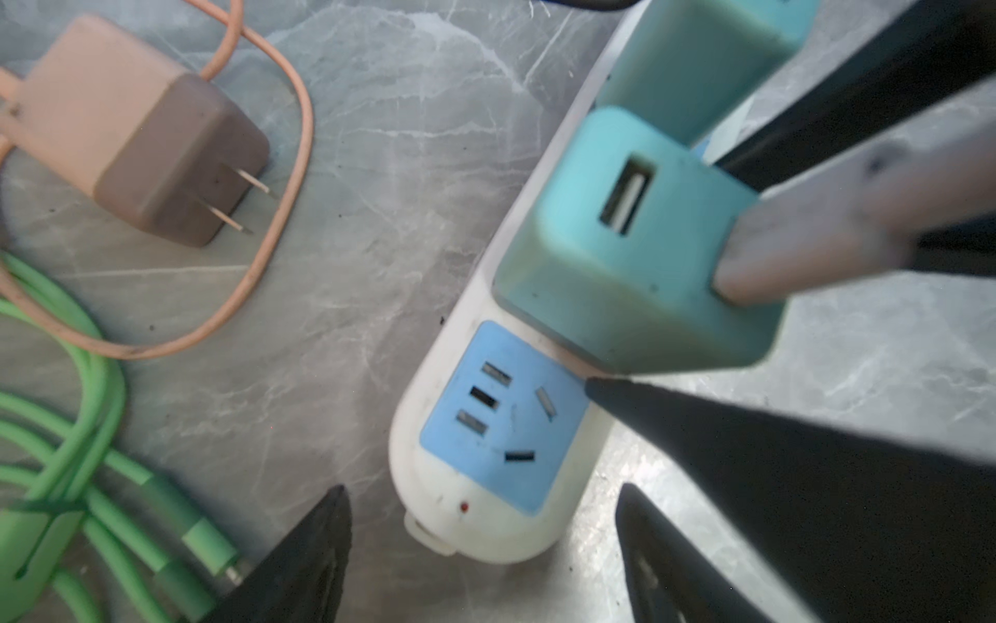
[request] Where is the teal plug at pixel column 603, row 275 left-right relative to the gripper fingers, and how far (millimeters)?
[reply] right: 17 mm
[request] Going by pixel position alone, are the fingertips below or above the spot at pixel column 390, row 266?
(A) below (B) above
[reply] A
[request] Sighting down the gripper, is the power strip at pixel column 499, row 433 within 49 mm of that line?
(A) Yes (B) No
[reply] A
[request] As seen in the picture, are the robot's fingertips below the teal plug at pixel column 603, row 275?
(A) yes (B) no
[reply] A
